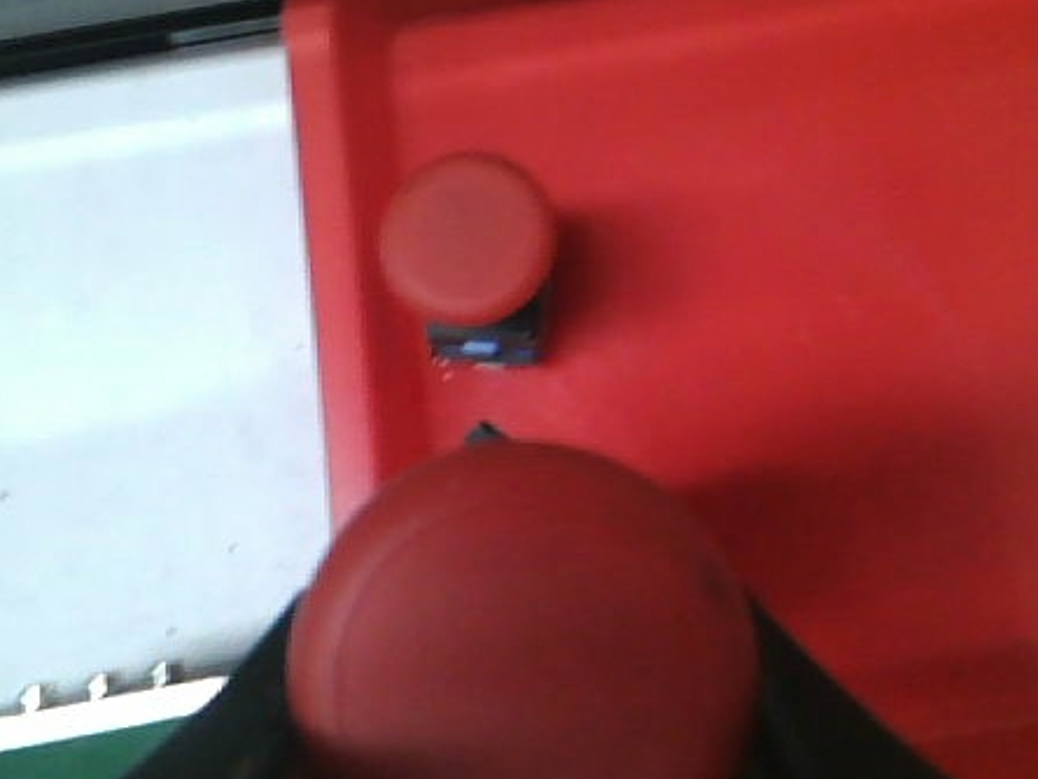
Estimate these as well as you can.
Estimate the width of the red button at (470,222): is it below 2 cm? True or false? false
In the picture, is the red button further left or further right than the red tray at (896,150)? left
